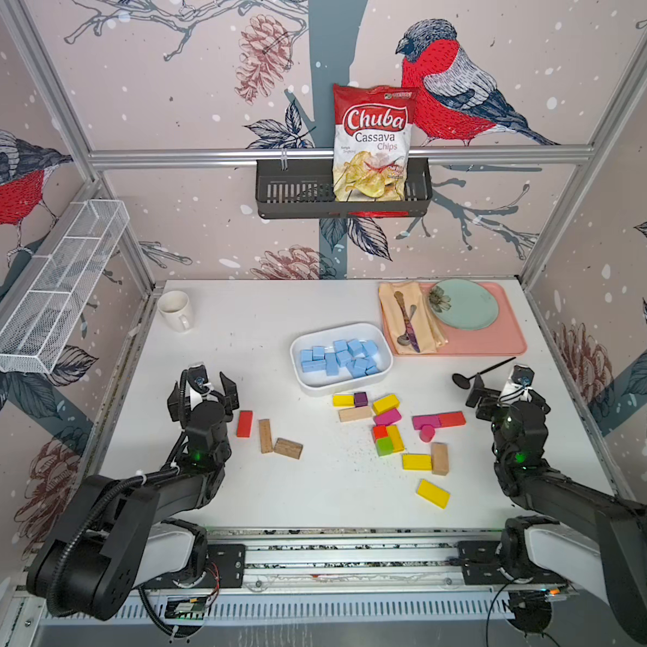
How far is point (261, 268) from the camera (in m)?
1.239
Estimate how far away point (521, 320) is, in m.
1.122
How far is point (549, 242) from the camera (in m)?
1.118
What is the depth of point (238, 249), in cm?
118.8
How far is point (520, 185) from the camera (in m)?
1.031
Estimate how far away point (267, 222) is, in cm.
112.0
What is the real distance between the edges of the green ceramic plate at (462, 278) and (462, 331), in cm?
18.4
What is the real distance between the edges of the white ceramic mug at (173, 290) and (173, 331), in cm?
11.0
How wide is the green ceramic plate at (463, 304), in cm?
20.2
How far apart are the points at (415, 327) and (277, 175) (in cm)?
54.6
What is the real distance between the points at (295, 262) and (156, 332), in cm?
45.2
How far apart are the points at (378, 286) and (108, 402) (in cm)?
80.5
